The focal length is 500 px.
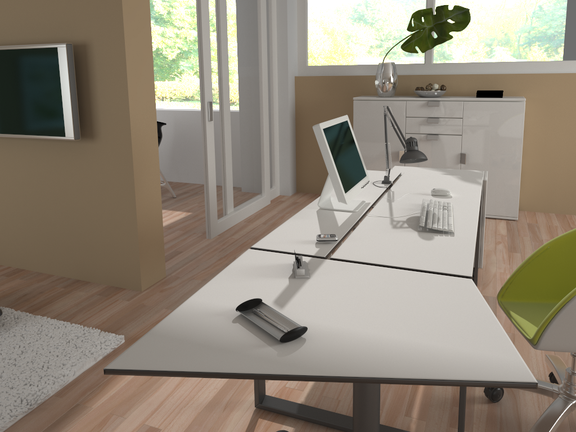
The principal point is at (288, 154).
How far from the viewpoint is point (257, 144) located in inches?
191

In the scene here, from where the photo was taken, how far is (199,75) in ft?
12.7

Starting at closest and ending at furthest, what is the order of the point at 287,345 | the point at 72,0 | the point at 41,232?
the point at 287,345, the point at 72,0, the point at 41,232

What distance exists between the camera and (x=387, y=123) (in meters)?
4.74

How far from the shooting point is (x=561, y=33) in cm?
449

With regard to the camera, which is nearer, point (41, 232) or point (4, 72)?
point (4, 72)

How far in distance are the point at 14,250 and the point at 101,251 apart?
805mm

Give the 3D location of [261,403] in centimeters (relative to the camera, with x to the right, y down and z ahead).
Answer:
(-11, 101, 202)

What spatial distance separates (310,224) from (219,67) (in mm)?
2291

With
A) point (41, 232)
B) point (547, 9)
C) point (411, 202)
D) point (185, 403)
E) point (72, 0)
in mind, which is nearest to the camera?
point (185, 403)

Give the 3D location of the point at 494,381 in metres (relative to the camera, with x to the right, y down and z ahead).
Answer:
(0.44, 0.49, 1.06)

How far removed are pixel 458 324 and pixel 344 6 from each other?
4391 mm

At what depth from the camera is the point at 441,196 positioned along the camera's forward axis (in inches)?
103

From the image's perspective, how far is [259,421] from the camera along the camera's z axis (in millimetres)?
1952

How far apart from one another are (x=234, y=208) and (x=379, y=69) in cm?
191

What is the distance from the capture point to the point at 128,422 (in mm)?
1954

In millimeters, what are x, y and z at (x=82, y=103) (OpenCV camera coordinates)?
(-1268, -315, 3063)

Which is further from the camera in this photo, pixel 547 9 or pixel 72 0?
pixel 547 9

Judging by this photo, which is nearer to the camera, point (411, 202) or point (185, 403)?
point (185, 403)

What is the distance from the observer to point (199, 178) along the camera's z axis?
6.11m

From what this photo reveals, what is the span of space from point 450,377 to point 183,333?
0.66m

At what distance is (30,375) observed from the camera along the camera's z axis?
87.2 inches

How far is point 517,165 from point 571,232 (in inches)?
103
